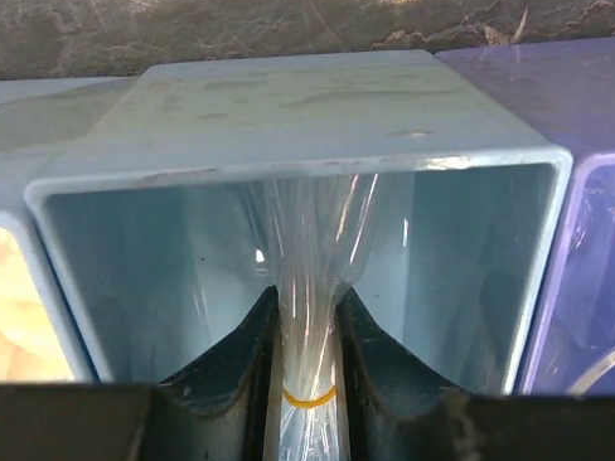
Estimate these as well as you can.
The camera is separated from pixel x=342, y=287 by 13.9 centimetres.
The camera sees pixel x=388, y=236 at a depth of 15.4 centimetres.
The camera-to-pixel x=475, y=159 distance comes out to 6.5 centimetres.
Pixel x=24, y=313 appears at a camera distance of 12.6 centimetres.
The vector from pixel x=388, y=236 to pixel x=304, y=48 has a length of 6.1 centimetres.
